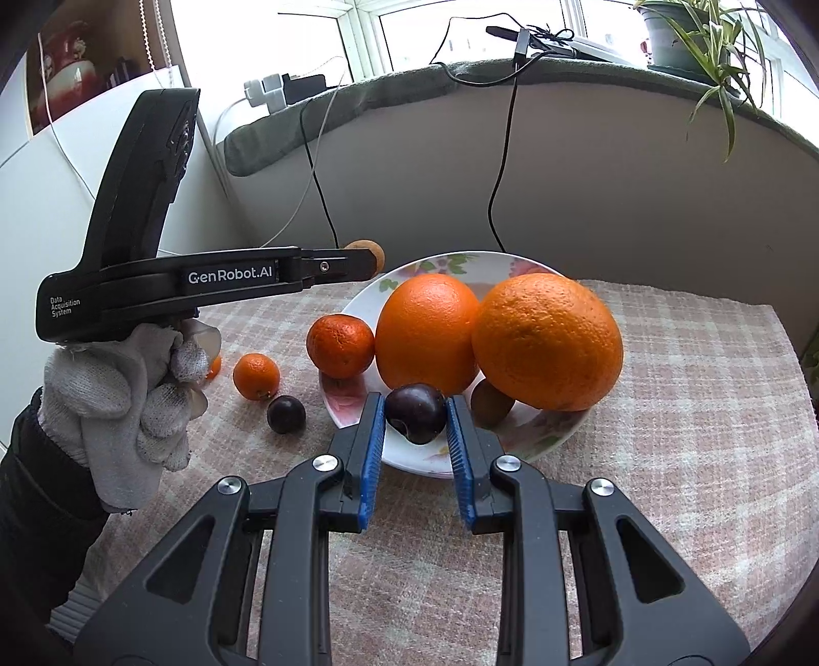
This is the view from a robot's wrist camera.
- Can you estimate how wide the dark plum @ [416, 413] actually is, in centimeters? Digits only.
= 2.4
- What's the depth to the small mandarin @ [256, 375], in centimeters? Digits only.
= 20.8
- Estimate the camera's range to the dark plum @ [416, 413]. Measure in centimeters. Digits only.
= 11.2
